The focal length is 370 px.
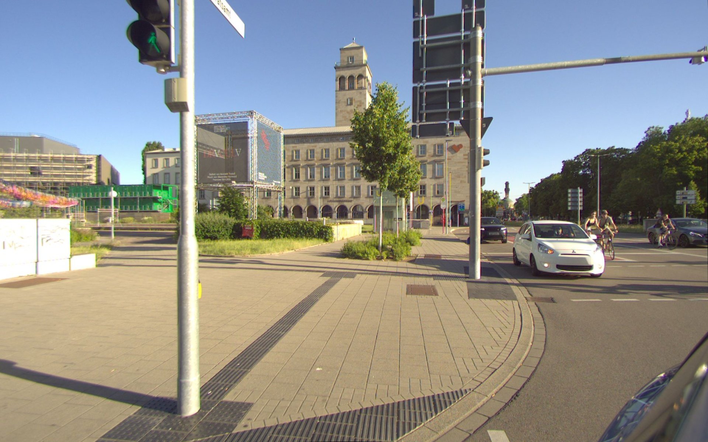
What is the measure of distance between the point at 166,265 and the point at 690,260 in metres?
16.8

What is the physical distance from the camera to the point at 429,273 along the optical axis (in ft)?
32.7

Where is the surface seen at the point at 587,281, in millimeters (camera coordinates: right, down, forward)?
(5561, 1462, 8551)

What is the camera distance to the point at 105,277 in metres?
8.94

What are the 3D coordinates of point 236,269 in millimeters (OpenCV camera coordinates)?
(-3175, 1419, 10279)

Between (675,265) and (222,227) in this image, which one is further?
(222,227)

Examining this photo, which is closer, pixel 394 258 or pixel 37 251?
pixel 37 251

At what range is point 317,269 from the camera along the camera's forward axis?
10291mm

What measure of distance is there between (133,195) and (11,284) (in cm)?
8148

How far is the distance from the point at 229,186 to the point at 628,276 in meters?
24.3

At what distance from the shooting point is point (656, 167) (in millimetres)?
67233

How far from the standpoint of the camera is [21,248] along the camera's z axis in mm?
9115

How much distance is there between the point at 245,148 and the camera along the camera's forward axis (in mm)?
26110

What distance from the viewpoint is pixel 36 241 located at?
9.48m

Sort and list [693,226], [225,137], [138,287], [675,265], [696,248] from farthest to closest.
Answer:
[225,137]
[693,226]
[696,248]
[675,265]
[138,287]

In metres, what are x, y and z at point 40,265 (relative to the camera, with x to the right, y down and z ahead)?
(-8.10, 1.22, 9.60)

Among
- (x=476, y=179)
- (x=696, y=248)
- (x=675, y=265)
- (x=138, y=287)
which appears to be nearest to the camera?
(x=138, y=287)

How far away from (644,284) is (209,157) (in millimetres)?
25768

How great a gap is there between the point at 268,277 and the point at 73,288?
3998 mm

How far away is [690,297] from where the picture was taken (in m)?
6.79

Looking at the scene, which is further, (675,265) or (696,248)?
(696,248)

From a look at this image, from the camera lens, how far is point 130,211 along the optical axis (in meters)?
79.3

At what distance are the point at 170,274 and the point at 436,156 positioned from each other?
7293 cm
